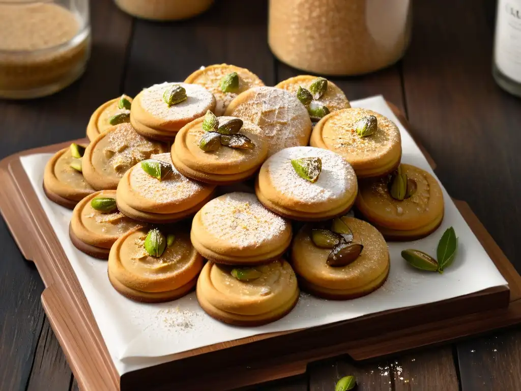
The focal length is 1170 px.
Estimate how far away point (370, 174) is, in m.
0.649
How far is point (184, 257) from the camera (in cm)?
62.4
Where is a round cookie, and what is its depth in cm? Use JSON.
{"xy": [304, 191], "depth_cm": 61.4}
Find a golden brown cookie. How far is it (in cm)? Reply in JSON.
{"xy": [247, 292], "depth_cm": 59.9}
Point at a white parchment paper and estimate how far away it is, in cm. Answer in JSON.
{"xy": [199, 330], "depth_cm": 60.0}
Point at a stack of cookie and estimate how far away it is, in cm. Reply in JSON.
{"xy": [240, 192], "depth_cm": 63.7}
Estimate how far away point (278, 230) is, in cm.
61.1
